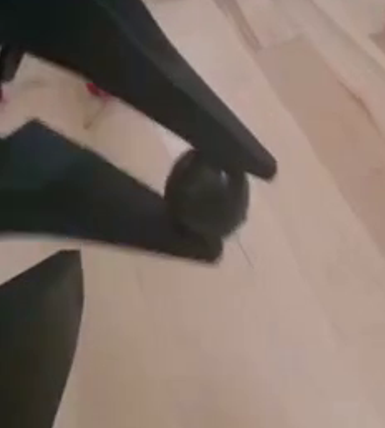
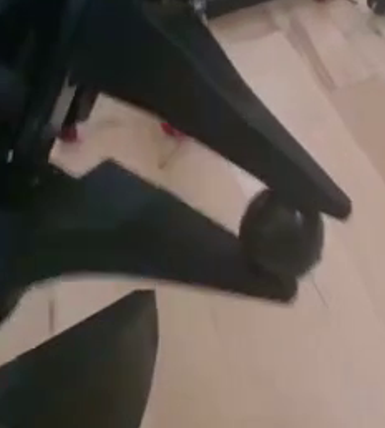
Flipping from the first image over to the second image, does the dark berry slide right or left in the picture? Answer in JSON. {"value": "right"}
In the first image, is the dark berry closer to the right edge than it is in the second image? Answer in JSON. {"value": "no"}
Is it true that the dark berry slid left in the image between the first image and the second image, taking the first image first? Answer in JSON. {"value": "no"}
